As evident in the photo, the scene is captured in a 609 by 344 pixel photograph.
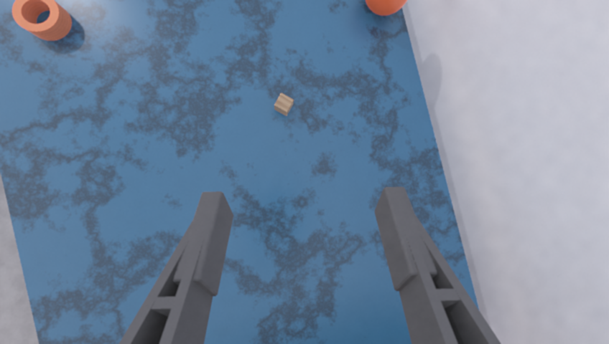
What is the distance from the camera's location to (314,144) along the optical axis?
349mm

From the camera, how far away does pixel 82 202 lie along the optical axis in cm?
30.6

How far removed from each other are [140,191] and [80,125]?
4.58 inches

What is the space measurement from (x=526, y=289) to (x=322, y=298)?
318 mm

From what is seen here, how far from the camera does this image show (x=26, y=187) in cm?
29.8

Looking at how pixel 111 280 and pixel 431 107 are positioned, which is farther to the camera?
pixel 431 107

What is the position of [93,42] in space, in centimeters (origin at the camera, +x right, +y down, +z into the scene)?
(-28.6, -17.6, 31.6)

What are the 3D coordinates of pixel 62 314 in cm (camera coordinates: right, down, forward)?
(-30.7, 18.1, 29.7)

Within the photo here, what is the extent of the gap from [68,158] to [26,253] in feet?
0.419

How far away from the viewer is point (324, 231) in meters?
0.345

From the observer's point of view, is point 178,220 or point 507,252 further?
point 507,252

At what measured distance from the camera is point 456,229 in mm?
372

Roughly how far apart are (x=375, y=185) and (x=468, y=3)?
299 millimetres

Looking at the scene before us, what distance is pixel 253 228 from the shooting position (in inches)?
13.06

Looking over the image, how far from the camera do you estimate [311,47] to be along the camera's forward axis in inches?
14.00

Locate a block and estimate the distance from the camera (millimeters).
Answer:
(284, 104), 325 millimeters

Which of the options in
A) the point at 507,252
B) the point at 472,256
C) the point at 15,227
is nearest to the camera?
the point at 15,227

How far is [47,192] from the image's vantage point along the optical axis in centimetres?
30.1
